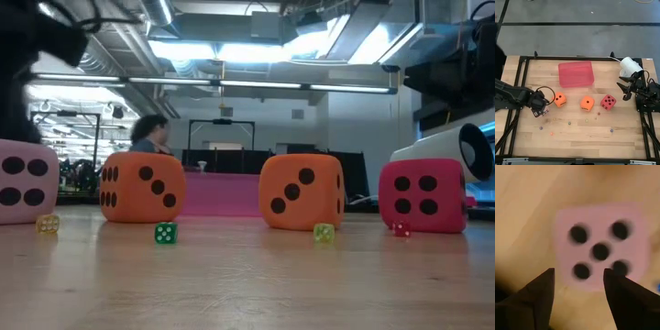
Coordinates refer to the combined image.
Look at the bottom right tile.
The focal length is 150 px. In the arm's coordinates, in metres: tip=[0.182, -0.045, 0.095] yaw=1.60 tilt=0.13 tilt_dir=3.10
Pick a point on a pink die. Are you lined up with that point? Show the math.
Pink die: pixel (600, 244)
Going straight down, the gripper lands at: (571, 247)
Error right in the image ≈ 0.039 m
Error up in the image ≈ 0.004 m
Image right, in the arm's axes = (cos(yaw), sin(yaw)) = (cos(1.60), sin(1.60)) = (-0.029, 1.000)
Image up, in the arm's axes = (-sin(yaw), cos(yaw)) = (-1.000, -0.029)
Move = error right · image right + error up · image up = 0.039 · (-0.029, 1.000) + 0.004 · (-1.000, -0.029) = (-0.005, 0.039) m
Target = tip + move = (0.182, -0.045) + (-0.005, 0.039) = (0.177, -0.006) m
Length of the move = √((-0.005)² + 0.039²) = 0.039 m
Lined up (within 0.02 m)? 0.039 ≥ 0.02, so no
